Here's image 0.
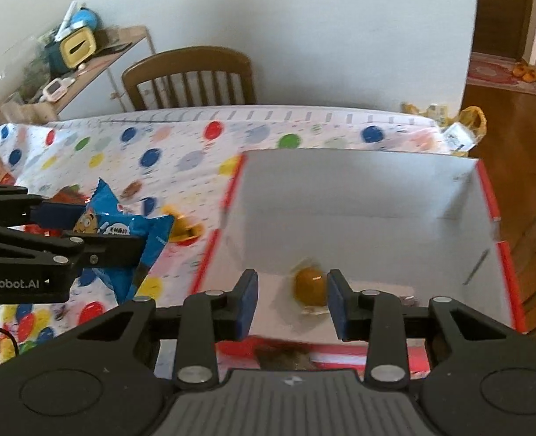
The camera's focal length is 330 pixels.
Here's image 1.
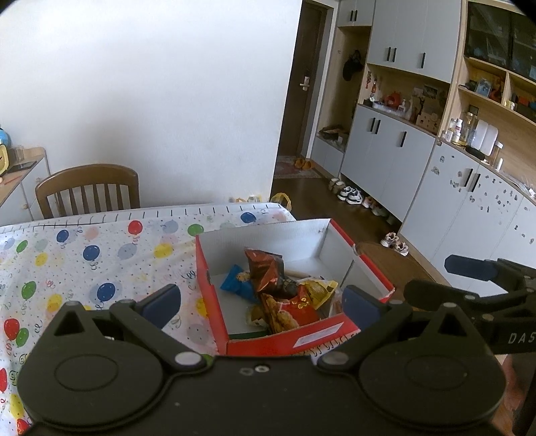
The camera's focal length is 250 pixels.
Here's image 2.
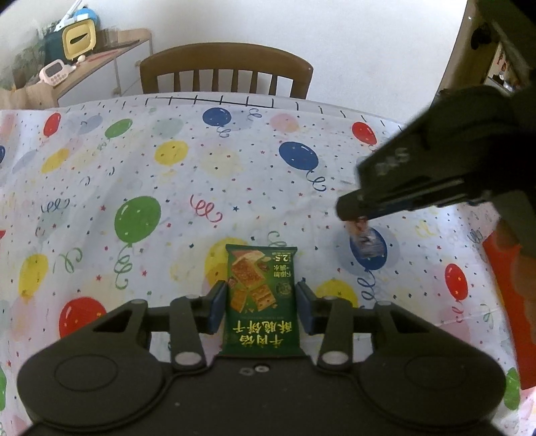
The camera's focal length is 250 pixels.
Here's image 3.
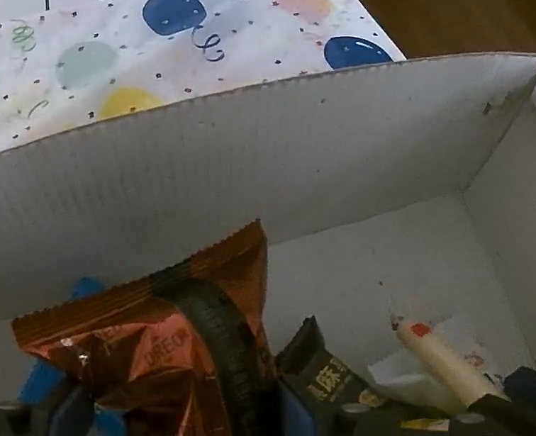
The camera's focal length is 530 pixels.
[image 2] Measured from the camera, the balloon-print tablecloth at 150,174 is 225 mm away.
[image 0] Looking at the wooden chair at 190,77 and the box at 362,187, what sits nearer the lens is the box.
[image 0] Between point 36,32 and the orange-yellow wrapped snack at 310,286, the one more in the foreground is the orange-yellow wrapped snack at 310,286.
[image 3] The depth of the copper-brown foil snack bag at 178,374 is 125 mm.
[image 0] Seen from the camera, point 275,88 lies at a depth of 1241 mm.
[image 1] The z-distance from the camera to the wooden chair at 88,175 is 723 mm.
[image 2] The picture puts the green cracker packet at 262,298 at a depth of 141 mm.
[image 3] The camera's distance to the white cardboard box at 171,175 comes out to 173 mm.
